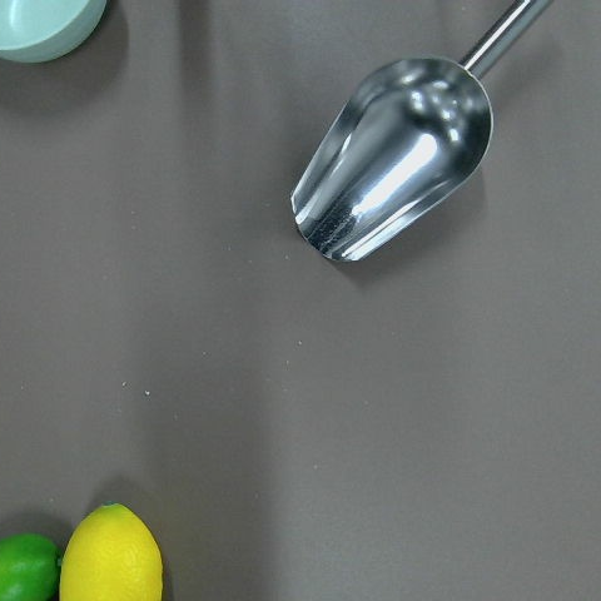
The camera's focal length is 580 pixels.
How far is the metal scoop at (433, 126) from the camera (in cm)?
39.4
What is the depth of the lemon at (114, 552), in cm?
37.6
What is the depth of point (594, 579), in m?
0.373
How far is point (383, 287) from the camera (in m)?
0.417
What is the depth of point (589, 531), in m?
0.377
